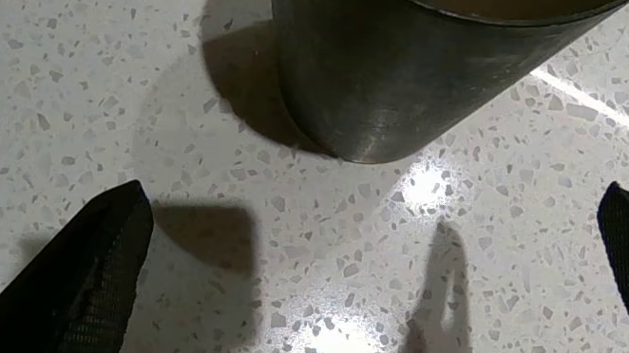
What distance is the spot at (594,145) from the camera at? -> around 22.0 centimetres
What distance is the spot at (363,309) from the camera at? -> around 19.8 centimetres
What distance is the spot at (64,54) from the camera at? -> around 20.9 centimetres
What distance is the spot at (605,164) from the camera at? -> around 21.9 centimetres
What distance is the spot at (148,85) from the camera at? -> around 20.9 centimetres
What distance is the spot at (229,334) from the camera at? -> around 19.2 centimetres
